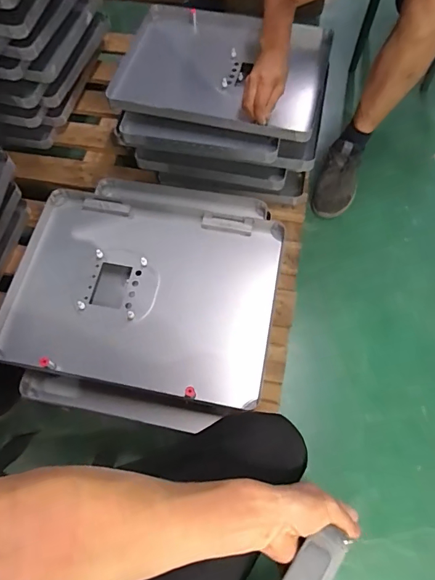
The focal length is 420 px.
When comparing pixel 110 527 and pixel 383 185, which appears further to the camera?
pixel 383 185

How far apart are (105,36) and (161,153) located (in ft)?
1.758

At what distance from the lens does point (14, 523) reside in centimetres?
26.5

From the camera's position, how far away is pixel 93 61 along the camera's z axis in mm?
1164

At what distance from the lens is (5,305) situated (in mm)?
733

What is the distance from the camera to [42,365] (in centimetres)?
65.7

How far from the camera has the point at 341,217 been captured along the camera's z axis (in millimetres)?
1132

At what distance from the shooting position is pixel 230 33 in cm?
103.4

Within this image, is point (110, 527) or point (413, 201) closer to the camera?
point (110, 527)

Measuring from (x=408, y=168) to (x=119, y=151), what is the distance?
2.620ft

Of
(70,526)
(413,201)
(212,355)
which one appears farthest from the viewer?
(413,201)

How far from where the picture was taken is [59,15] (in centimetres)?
100.3

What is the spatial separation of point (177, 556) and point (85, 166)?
93.6cm

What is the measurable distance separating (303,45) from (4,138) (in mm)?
769

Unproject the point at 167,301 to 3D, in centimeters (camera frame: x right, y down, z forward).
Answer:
(-8.9, 2.1, 74.4)

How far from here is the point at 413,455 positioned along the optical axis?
848 mm

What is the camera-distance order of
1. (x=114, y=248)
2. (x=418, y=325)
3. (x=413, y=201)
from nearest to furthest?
1. (x=114, y=248)
2. (x=418, y=325)
3. (x=413, y=201)

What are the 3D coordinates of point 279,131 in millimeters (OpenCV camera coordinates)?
(128, -329, 881)

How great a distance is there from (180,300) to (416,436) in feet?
1.847

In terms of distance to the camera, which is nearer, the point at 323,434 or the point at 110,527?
the point at 110,527

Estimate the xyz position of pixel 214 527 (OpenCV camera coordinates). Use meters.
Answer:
(-0.002, 0.202, 0.349)

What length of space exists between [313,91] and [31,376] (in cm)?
85.4

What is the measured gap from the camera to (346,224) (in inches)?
44.35
